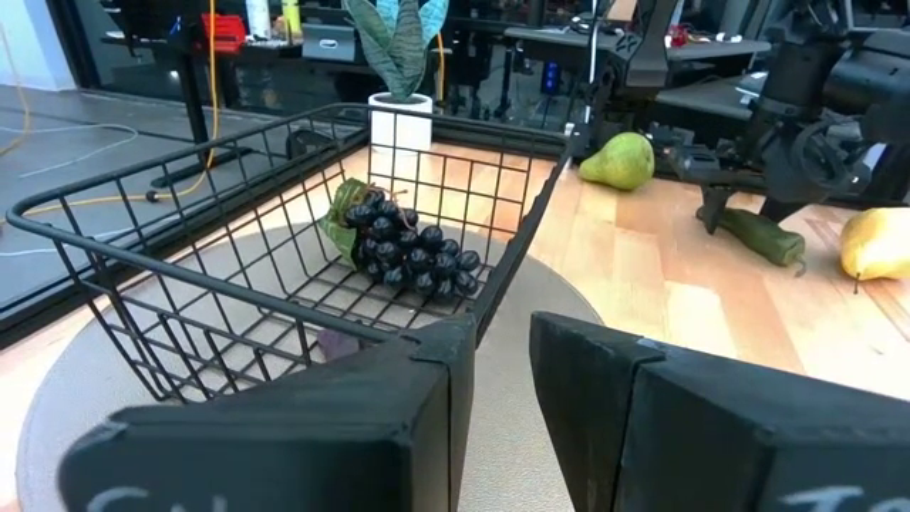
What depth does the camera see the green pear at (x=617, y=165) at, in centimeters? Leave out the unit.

64.1

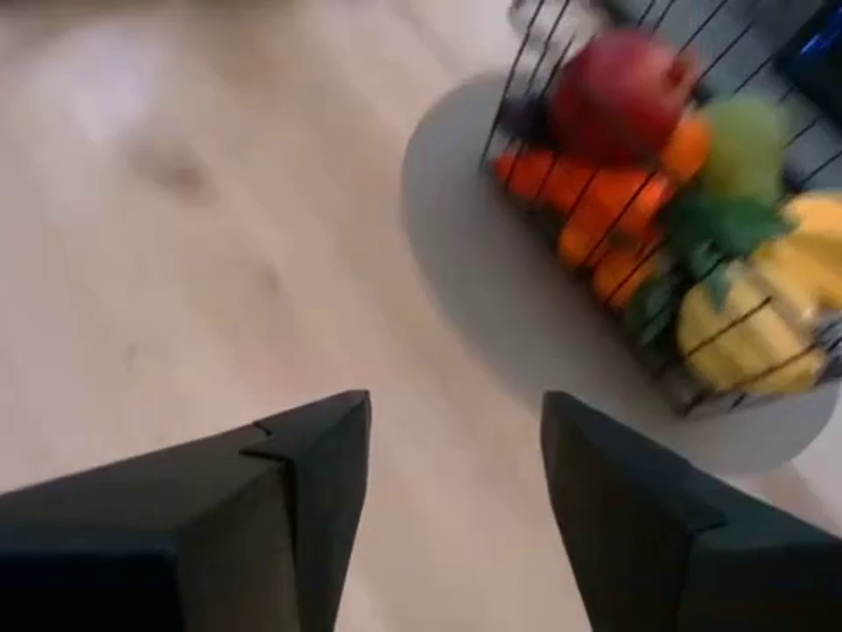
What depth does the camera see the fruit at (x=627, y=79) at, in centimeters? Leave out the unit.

32.6

